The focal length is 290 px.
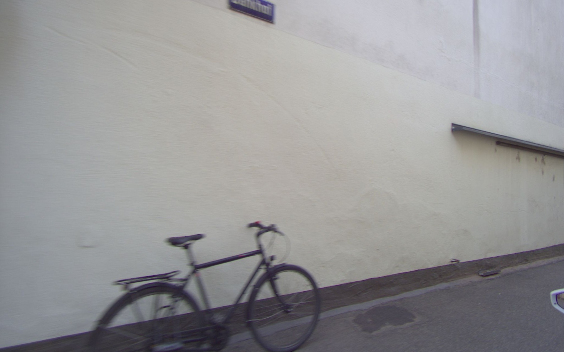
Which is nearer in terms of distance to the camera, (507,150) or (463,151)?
(463,151)

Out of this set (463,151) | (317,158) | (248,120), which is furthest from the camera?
(463,151)

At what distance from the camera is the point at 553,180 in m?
6.60

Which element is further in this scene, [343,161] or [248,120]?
[343,161]

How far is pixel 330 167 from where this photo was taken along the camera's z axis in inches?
129

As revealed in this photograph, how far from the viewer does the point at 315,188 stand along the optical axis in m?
3.18

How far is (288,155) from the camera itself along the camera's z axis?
9.81ft

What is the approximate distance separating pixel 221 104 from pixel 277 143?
2.18ft

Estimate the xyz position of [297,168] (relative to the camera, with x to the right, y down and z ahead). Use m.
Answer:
(0.14, -0.10, 3.07)

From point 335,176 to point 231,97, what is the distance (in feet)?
4.72

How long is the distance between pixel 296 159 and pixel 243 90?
86cm

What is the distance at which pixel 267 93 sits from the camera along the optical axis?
286cm

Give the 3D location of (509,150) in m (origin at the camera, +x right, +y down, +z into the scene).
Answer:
(4.27, -0.51, 5.47)

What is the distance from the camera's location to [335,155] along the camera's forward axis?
3.29m

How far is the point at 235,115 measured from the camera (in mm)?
2687

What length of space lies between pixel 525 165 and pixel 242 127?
607 centimetres

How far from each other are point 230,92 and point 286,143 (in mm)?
744

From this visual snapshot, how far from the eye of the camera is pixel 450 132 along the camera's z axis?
14.8 ft

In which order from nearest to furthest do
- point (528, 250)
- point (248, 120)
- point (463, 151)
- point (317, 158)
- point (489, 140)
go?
point (248, 120) < point (317, 158) < point (463, 151) < point (489, 140) < point (528, 250)

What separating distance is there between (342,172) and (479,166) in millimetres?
3059

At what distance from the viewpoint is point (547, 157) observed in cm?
640

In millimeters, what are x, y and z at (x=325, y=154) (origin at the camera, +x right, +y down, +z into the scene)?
(465, -254, 3217)
